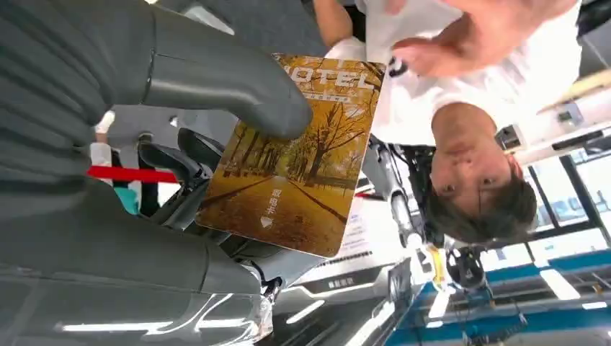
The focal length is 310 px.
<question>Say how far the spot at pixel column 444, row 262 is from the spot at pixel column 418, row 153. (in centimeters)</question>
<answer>~64.3 centimeters</answer>
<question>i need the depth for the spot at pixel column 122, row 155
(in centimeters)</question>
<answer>The spot at pixel column 122, row 155 sits about 273.0 centimeters away.</answer>
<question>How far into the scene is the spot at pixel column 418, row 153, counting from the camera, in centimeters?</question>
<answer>185.2 centimeters or so.</answer>
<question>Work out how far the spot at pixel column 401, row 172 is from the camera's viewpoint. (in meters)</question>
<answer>Roughly 1.933 meters.</answer>
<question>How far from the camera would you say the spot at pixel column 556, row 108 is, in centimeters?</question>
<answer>Approximately 226.1 centimeters.</answer>
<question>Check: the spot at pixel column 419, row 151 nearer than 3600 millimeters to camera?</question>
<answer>yep</answer>
